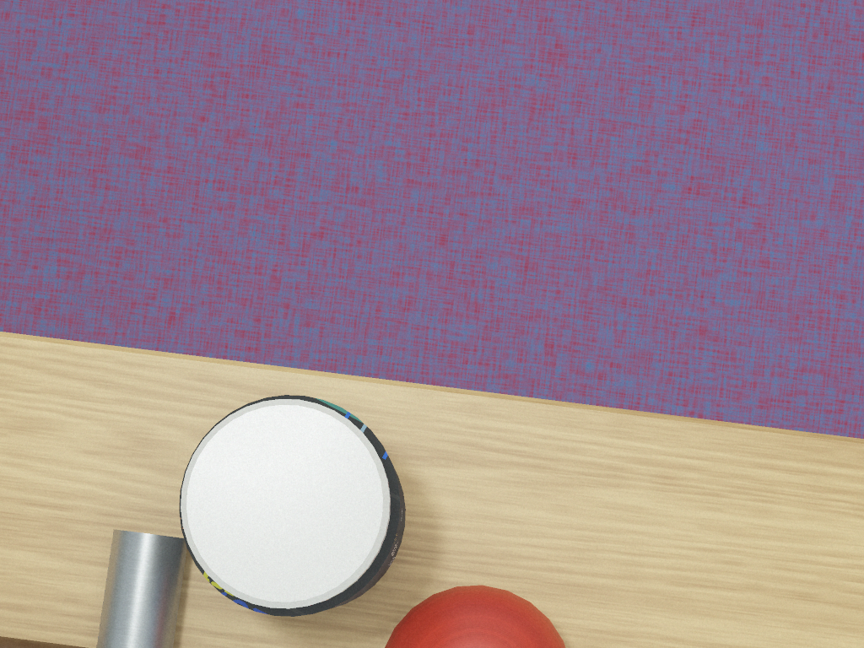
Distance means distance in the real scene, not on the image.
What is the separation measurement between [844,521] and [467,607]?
15.0 centimetres

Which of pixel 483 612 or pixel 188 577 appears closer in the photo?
pixel 483 612

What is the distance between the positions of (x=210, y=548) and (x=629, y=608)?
0.18 metres

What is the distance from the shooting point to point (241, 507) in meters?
0.63

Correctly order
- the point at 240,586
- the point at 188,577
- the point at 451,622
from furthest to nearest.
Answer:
1. the point at 188,577
2. the point at 451,622
3. the point at 240,586

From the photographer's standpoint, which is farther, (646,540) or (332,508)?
(646,540)

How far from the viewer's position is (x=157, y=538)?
0.72 metres

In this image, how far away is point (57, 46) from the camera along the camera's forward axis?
1.40 m

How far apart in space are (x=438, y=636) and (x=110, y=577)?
0.12 metres

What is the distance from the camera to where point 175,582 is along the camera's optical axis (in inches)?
28.69

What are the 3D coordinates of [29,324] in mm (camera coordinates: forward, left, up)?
(1374, 267, 0)

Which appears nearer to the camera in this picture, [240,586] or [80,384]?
[240,586]

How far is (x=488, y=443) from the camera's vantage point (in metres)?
0.75

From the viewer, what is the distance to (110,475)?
0.75m

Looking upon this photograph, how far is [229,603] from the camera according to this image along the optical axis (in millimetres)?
747

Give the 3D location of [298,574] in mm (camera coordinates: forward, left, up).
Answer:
(628, 41, -76)

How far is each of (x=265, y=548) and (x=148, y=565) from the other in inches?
4.19

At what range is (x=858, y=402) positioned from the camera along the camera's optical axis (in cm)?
136.4

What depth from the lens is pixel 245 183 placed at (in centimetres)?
138.4

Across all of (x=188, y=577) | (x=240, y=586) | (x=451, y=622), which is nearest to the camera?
(x=240, y=586)

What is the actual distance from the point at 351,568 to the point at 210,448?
5.7cm

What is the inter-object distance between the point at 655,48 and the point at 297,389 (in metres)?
0.70

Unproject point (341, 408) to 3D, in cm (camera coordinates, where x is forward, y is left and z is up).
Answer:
(65.4, 2.9, -2.7)
